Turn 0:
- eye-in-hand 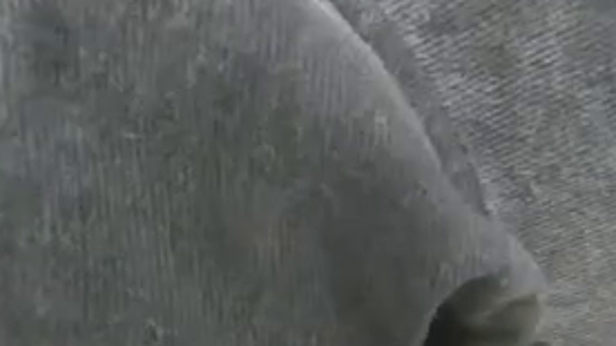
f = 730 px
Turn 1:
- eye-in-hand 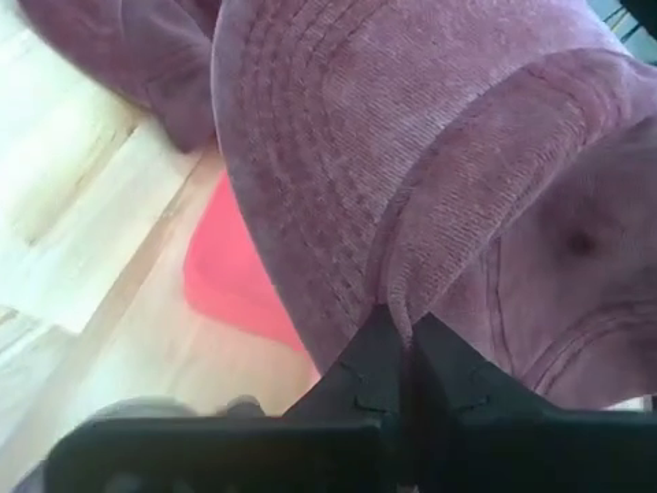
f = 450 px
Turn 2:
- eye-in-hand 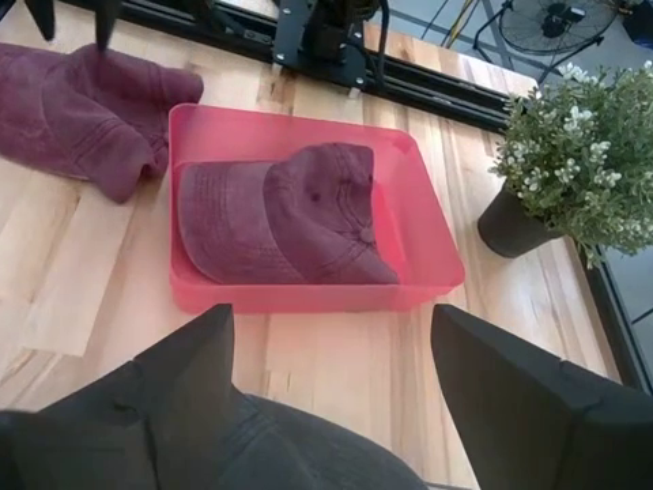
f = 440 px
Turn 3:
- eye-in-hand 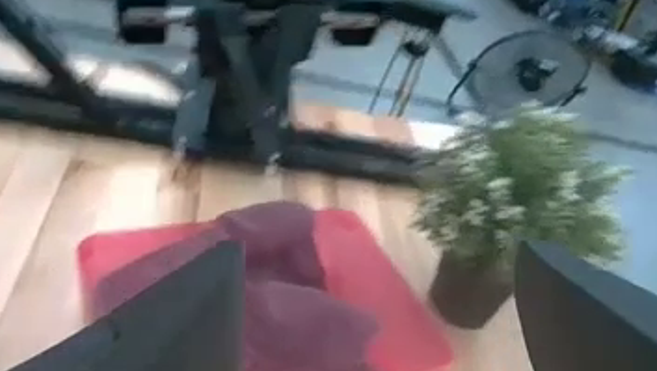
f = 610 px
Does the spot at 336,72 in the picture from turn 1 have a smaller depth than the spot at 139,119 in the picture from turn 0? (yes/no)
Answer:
No.
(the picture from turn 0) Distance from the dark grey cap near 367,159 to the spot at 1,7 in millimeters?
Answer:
43
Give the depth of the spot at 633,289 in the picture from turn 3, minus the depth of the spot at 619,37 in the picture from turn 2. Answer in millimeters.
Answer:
-3671
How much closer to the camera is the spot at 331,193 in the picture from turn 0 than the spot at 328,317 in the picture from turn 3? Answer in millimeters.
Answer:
344
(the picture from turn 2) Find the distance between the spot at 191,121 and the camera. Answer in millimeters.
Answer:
407
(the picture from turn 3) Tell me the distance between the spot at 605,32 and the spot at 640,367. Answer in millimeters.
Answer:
5109
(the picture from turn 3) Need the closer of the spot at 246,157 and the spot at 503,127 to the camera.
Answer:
spot at 503,127
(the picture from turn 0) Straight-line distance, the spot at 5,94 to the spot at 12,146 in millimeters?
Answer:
6
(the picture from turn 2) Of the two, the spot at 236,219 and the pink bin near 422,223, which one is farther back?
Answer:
pink bin near 422,223
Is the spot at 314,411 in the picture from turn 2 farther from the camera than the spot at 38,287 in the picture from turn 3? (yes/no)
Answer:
No.
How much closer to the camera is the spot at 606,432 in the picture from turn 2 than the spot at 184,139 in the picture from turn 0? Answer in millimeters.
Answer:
30
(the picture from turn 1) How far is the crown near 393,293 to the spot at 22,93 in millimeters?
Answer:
310
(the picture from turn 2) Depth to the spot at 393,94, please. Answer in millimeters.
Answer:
619
